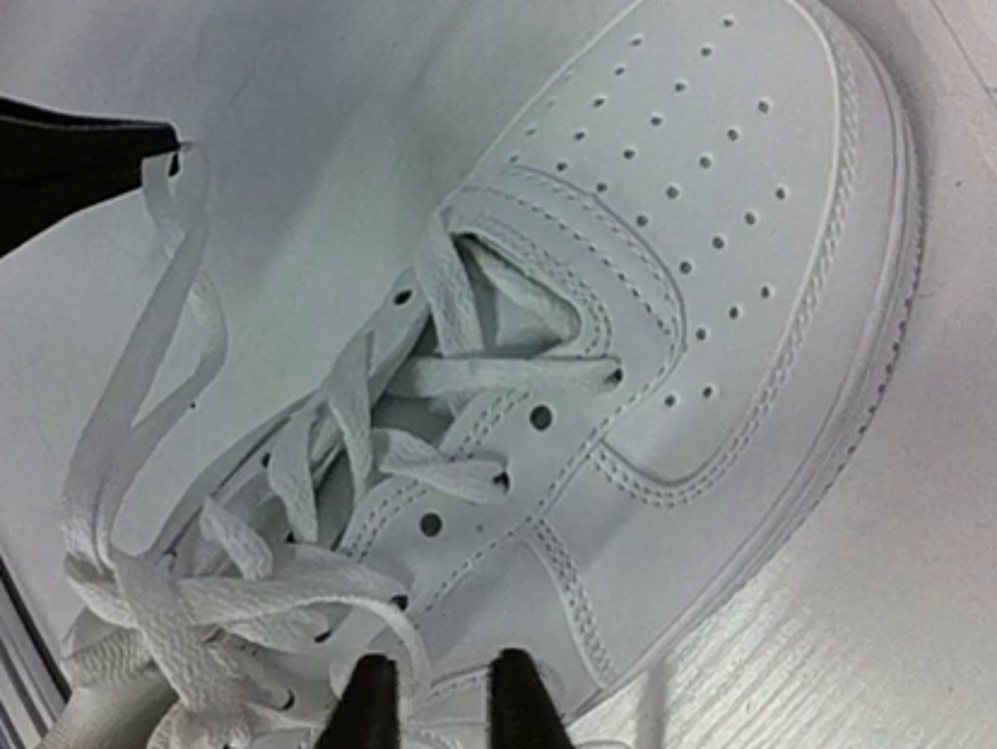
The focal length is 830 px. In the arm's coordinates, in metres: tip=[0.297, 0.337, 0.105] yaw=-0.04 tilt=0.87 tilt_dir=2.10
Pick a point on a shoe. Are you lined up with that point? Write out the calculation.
Shoe: at (622, 369)
Where the gripper would land, going straight down: (627, 602)
Error right in the picture: about 0.006 m
Error up in the picture: about 0.042 m
Picture right, in the arm's axes = (cos(yaw), sin(yaw)) = (cos(-0.04), sin(-0.04)) = (0.999, -0.040)
Picture up, in the arm's axes = (-sin(yaw), cos(yaw)) = (0.040, 0.999)
Move = error right * picture right + error up * picture up = 0.006 * (0.999, -0.040) + 0.042 * (0.040, 0.999) = (0.008, 0.042) m
Target = tip + move = (0.297, 0.337) + (0.008, 0.042) = (0.305, 0.379) m
Distance to move = sqrt(0.008^2 + 0.042^2) = 0.043 m
Lined up (within 0.02 m)? 0.043 >= 0.02, so no
